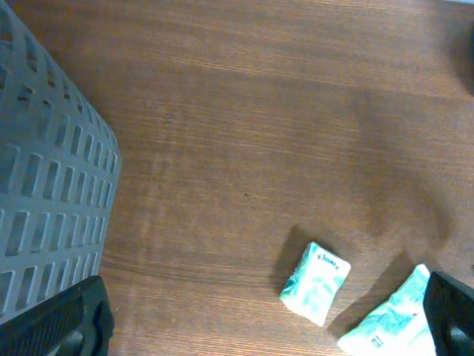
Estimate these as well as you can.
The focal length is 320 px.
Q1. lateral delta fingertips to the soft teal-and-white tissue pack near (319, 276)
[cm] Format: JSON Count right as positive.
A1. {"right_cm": 5.6}

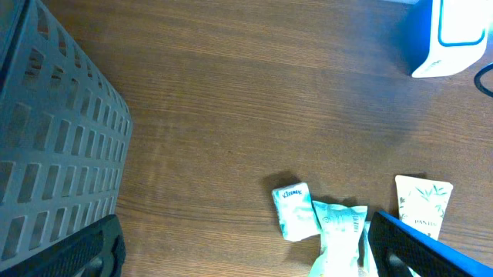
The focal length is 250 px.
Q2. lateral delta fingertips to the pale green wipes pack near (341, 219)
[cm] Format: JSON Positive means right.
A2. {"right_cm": 13.3}

